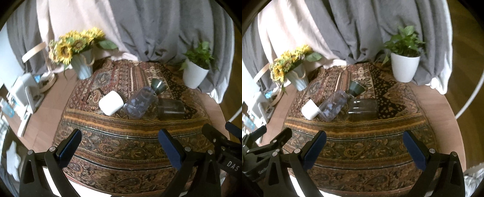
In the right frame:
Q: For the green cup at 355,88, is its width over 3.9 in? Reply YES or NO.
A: NO
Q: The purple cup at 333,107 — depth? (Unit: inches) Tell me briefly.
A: I'd estimate 12.4 in.
